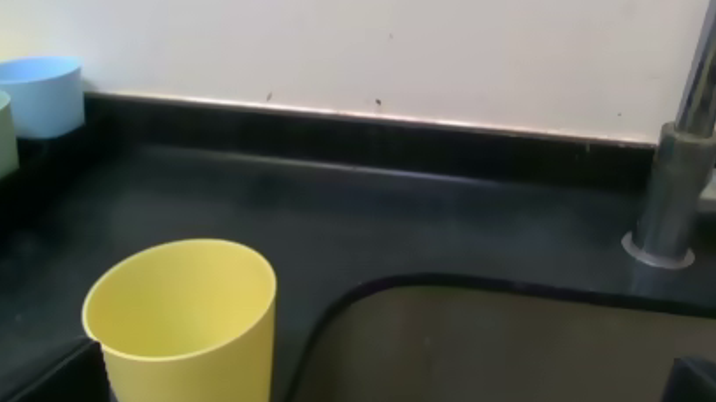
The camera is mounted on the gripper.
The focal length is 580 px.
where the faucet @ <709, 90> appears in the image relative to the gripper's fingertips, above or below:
Above.
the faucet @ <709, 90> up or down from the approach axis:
Down.
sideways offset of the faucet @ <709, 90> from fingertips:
0.199 m to the right.
